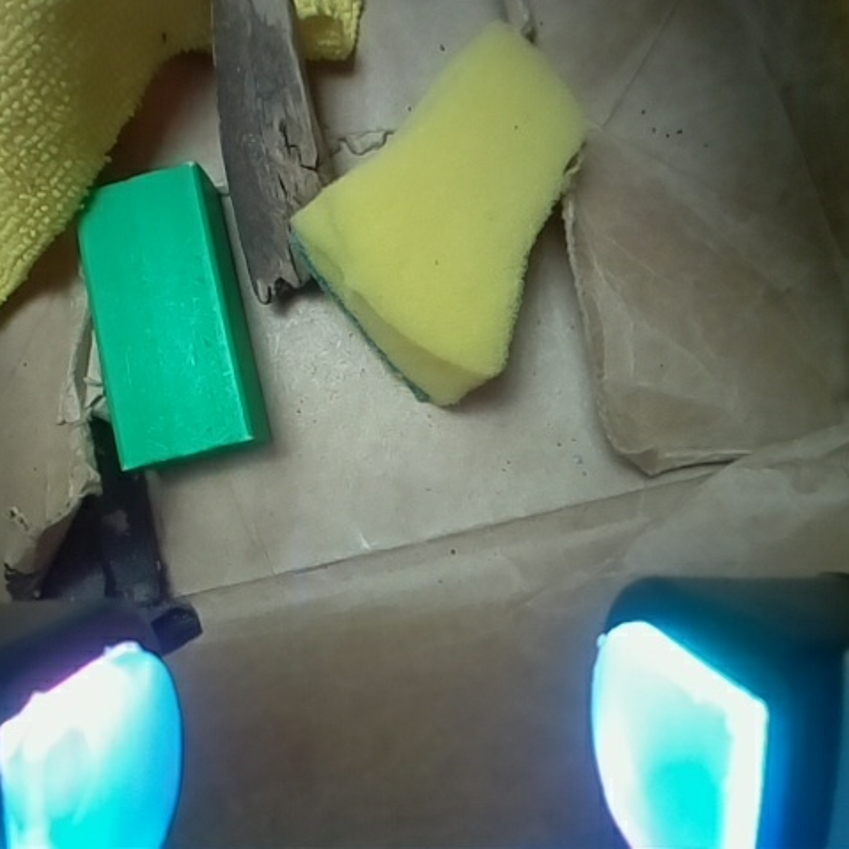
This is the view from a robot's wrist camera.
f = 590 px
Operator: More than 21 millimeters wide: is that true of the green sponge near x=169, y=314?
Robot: yes
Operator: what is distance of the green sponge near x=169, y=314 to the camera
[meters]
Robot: approx. 0.118 meters
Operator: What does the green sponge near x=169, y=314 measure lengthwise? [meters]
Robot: approx. 0.060 meters
